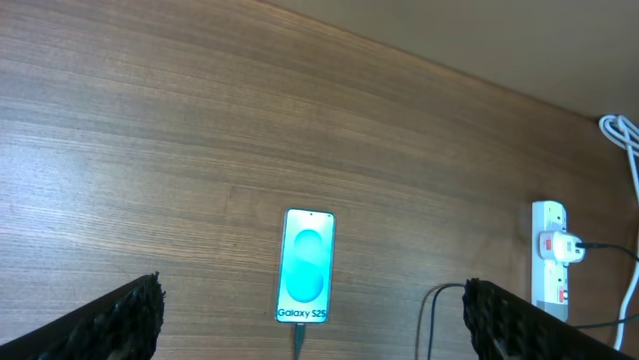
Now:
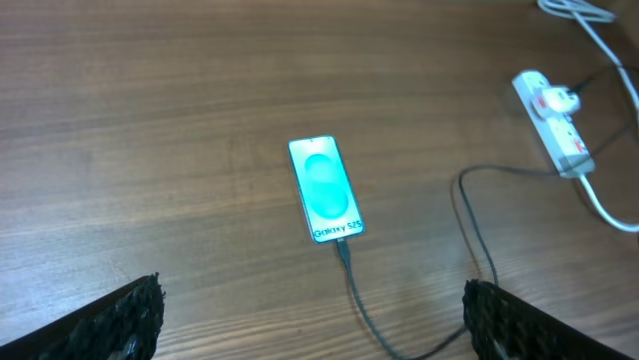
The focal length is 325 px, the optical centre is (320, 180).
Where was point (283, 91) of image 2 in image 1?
[303, 146]
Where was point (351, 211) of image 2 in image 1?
[321, 299]
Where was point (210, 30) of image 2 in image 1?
[254, 50]
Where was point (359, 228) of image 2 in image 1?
[322, 318]
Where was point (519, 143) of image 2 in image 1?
[509, 270]
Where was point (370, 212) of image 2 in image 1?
[339, 302]
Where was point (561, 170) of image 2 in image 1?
hidden
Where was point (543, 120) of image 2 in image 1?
[542, 258]
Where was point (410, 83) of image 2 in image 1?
[433, 174]
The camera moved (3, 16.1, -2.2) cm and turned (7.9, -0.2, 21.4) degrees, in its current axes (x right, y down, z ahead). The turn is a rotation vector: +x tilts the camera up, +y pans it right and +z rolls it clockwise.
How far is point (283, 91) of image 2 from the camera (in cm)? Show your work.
In image 1: (303, 146)
Lens distortion: small
Without the rotation = (303, 146) rotated by (-7.9, 0.2, -21.4) degrees = (301, 198)
Parallax in y = 198 − 91 = 107 px
Pixels from centre = 198 − 180 = 18 px
Depth = (focal length × move down − pixels from centre × move ahead) / parallax = (325 × 16.1 − 18 × (-2.2)) / 107 = (5232.5 − (-39.6)) / 107 = 5272.1 / 107 = 49.3 cm
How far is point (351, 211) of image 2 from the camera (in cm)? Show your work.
In image 1: (321, 299)
Lens distortion: small
Without the rotation = (321, 299) rotated by (-7.9, 0.2, -21.4) degrees = (377, 342)
Parallax in y = 342 − 211 = 131 px
Pixels from centre = 342 − 180 = 162 px
Depth = (focal length × move down − pixels from centre × move ahead) / parallax = (325 × 16.1 − 162 × (-2.2)) / 131 = (5232.5 − (-356.4)) / 131 = 5588.9 / 131 = 42.7 cm
